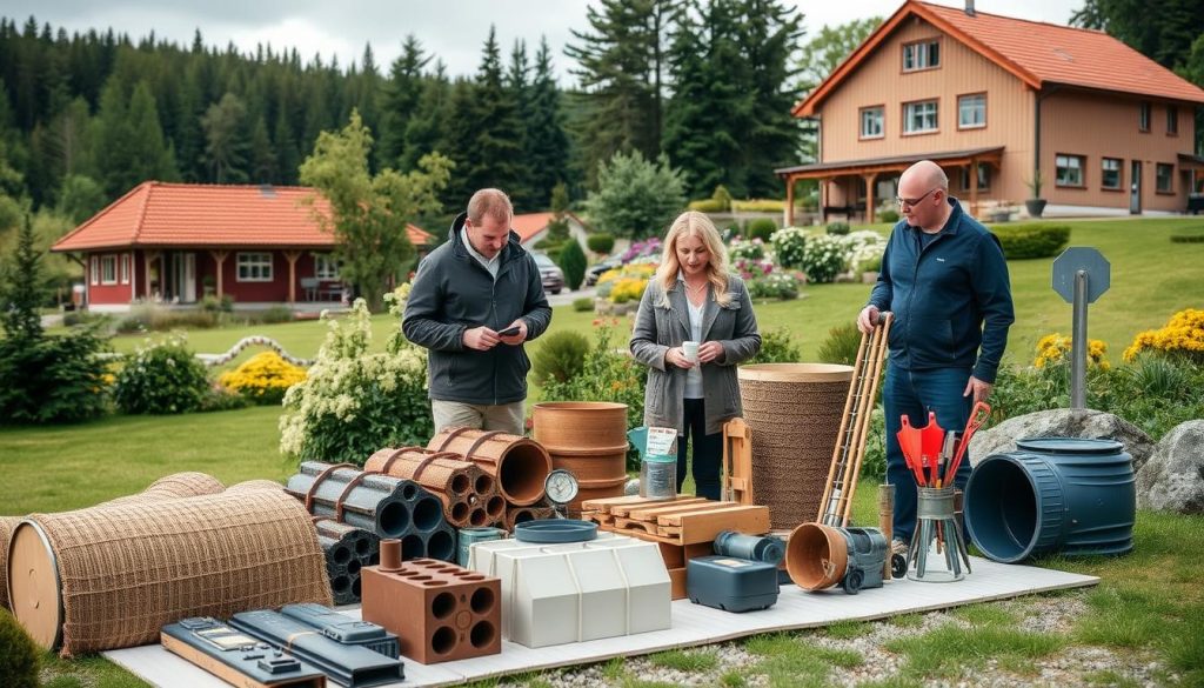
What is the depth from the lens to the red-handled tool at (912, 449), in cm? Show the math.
Opposite edges: (901, 415), (924, 483)
Actual size parallel to the image plane: about 34.3 cm
Size in pixels = sqrt((924 - 901)^2 + (483 - 415)^2) = 72 px
Focal length: about 1210 px
Depth = focal length * actual size / size in pixels = 1210 * 34.3 / 72 = 576.4 cm
